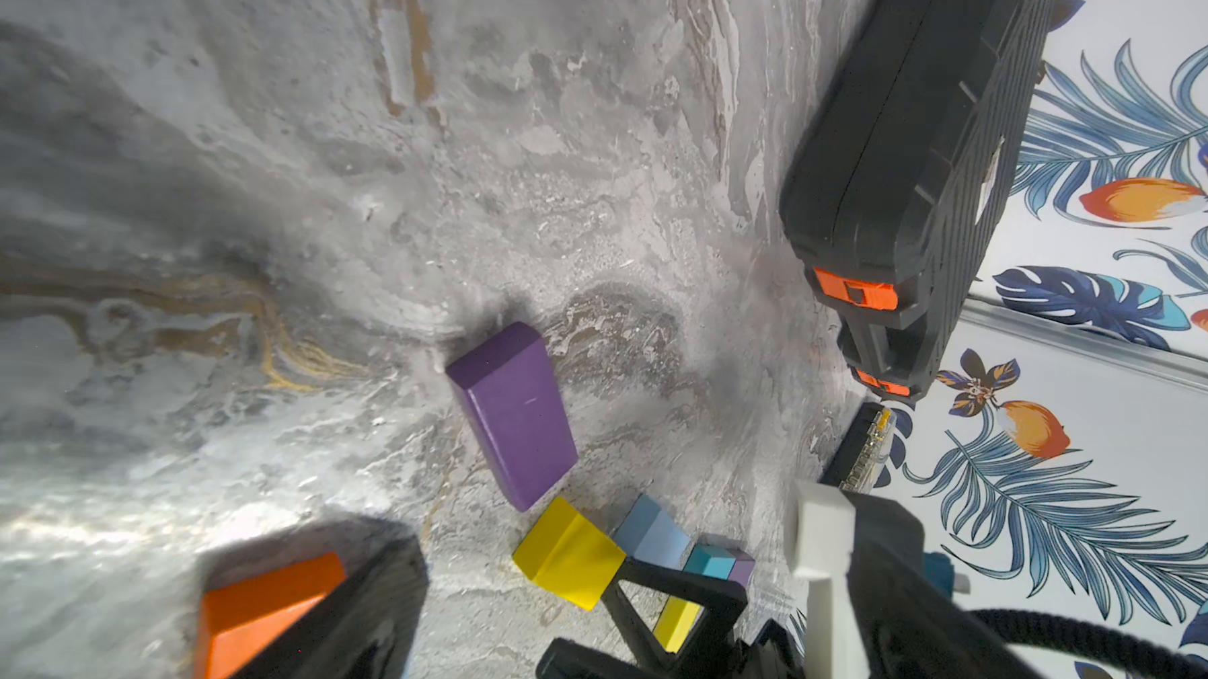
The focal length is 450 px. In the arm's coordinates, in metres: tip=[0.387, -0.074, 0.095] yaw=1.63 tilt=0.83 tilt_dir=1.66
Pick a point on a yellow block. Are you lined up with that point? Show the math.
Yellow block: at (567, 556)
Going straight down, the gripper lands at: (464, 417)
Gap right in the picture: about 0.031 m
Gap up in the picture: about -0.085 m
Picture right, in the arm's axes = (cos(yaw), sin(yaw)) = (cos(1.63), sin(1.63)) = (-0.059, 0.998)
Picture up, in the arm's axes = (-sin(yaw), cos(yaw)) = (-0.998, -0.059)
Move = gap right * picture right + gap up * picture up = 0.031 * (-0.059, 0.998) + (-0.085) * (-0.998, -0.059) = (0.083, 0.036) m
New position = tip + move = (0.387, -0.074) + (0.083, 0.036) = (0.470, -0.038) m
Distance to move = sqrt(0.083^2 + 0.036^2) = 0.090 m
Lined up (within 0.02 m)? 0.090 >= 0.02, so no
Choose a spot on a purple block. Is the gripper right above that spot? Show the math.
Purple block: at (504, 379)
Going straight down, the gripper lands at: (464, 417)
Gap right in the picture: about 0.013 m
Gap up in the picture: about 0.009 m
Picture right, in the arm's axes = (cos(yaw), sin(yaw)) = (cos(1.63), sin(1.63)) = (-0.059, 0.998)
Picture up, in the arm's axes = (-sin(yaw), cos(yaw)) = (-0.998, -0.059)
Move = gap right * picture right + gap up * picture up = 0.013 * (-0.059, 0.998) + 0.009 * (-0.998, -0.059) = (-0.010, 0.012) m
New position = tip + move = (0.387, -0.074) + (-0.010, 0.012) = (0.377, -0.062) m
Distance to move = sqrt((-0.010)^2 + 0.012^2) = 0.016 m
Lined up (within 0.02 m)? 0.016 < 0.02, so yes
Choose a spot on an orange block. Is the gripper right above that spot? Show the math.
Orange block: at (249, 612)
Going straight down, the gripper lands at: (464, 417)
Gap right in the picture: about -0.059 m
Gap up in the picture: about -0.022 m
Picture right, in the arm's axes = (cos(yaw), sin(yaw)) = (cos(1.63), sin(1.63)) = (-0.059, 0.998)
Picture up, in the arm's axes = (-sin(yaw), cos(yaw)) = (-0.998, -0.059)
Move = gap right * picture right + gap up * picture up = -0.059 * (-0.059, 0.998) + (-0.022) * (-0.998, -0.059) = (0.025, -0.058) m
New position = tip + move = (0.387, -0.074) + (0.025, -0.058) = (0.412, -0.132) m
Distance to move = sqrt(0.025^2 + (-0.058)^2) = 0.063 m
Lined up (within 0.02 m)? 0.063 >= 0.02, so no
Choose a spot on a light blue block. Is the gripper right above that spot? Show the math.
Light blue block: at (648, 536)
Going straight down, the gripper lands at: (464, 417)
Gap right in the picture: about 0.088 m
Gap up in the picture: about -0.127 m
Picture right, in the arm's axes = (cos(yaw), sin(yaw)) = (cos(1.63), sin(1.63)) = (-0.059, 0.998)
Picture up, in the arm's axes = (-sin(yaw), cos(yaw)) = (-0.998, -0.059)
Move = gap right * picture right + gap up * picture up = 0.088 * (-0.059, 0.998) + (-0.127) * (-0.998, -0.059) = (0.122, 0.095) m
New position = tip + move = (0.387, -0.074) + (0.122, 0.095) = (0.509, 0.021) m
Distance to move = sqrt(0.122^2 + 0.095^2) = 0.155 m
Lined up (within 0.02 m)? 0.155 >= 0.02, so no
